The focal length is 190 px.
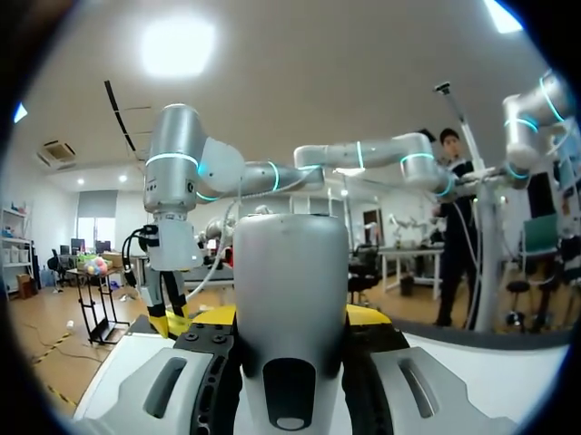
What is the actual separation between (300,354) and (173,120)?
352 millimetres

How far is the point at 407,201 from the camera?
4.228 m

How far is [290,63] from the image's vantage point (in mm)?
1408

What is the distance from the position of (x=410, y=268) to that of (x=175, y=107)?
13.928ft

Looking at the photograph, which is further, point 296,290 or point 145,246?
point 145,246

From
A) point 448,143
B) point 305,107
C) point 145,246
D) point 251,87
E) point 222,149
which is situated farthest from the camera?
point 305,107

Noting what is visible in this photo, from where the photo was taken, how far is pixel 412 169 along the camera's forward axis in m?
0.506

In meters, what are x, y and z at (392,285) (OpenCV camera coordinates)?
(1.884, 1.179, 3.254)

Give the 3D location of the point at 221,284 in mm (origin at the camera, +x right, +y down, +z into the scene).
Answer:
(-516, 418, 1226)

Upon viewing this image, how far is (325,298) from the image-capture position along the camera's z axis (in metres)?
0.070

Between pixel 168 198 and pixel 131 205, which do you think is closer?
pixel 168 198

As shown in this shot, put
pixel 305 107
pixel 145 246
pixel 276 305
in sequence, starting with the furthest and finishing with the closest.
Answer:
pixel 305 107 > pixel 145 246 > pixel 276 305

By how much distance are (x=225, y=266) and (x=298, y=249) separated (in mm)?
1973

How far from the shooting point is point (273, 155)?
3.423 metres

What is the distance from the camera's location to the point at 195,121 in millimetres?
274

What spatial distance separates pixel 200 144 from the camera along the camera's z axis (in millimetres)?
287

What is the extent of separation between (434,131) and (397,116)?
914 millimetres

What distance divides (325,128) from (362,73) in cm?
118.0

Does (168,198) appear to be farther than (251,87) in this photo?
No

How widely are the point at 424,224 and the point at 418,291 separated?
1308 millimetres

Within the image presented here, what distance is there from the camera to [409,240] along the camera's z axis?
345.4 cm

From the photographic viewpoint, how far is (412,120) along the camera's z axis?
2.196m

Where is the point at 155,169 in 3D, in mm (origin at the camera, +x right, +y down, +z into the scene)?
(-212, -84, 227)
